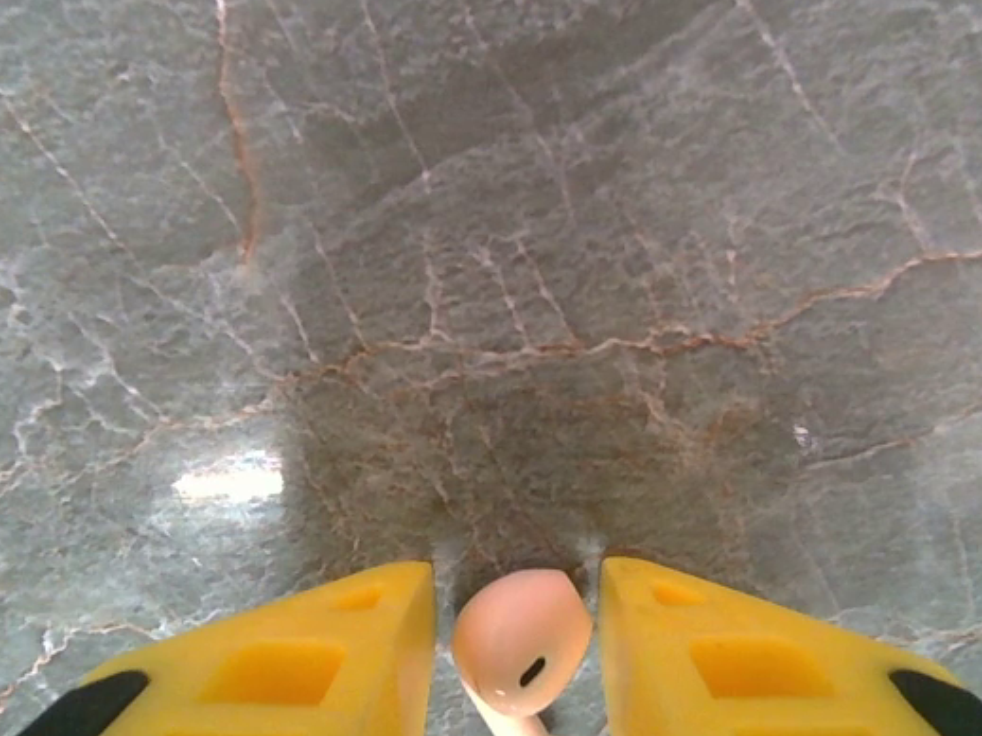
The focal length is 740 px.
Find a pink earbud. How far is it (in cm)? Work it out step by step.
Location: (525, 644)
Edge pixels: (452, 647), (573, 680)
Span in pixels = √((573 − 452)² + (680 − 647)²) = 125 px
True span ≈ 1.6 cm
Depth = focal length × true span ÷ span in pixels = 740 × 1.6 ÷ 125 = 9.5 cm
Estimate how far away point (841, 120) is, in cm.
7.2
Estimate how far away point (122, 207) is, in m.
0.075
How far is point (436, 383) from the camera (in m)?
0.082
